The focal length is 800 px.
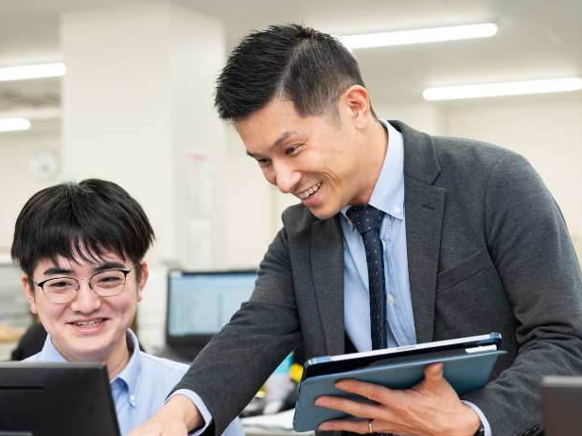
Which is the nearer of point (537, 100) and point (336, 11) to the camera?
point (336, 11)

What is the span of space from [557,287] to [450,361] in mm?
300

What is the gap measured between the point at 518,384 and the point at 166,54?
14.6 feet

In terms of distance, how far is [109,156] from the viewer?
209 inches

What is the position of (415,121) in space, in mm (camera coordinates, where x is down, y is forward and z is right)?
(-1053, 8868, 1362)

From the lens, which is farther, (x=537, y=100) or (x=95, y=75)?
(x=537, y=100)

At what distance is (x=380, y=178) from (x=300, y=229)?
195 mm

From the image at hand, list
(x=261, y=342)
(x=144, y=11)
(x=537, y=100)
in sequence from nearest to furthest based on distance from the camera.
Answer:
(x=261, y=342) < (x=144, y=11) < (x=537, y=100)

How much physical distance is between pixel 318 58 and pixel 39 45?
5.16 m

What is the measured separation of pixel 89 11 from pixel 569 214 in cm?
580

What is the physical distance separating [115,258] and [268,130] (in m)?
0.41

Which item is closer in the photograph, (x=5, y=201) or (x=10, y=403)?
(x=10, y=403)

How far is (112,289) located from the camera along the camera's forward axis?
1.46 meters

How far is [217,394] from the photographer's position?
1282 mm

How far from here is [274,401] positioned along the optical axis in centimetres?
299

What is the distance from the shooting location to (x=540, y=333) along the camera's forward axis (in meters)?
1.19

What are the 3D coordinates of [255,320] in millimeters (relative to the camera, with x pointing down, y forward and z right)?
(185, 1442, -65)

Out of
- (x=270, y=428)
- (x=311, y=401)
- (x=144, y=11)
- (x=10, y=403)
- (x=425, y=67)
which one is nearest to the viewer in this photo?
(x=10, y=403)

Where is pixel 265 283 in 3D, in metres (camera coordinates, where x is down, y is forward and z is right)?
(0.12, 1.52, -0.05)

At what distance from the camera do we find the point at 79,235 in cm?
144

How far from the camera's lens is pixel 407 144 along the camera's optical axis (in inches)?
55.8

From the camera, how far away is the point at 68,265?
143 centimetres

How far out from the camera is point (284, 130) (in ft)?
4.10
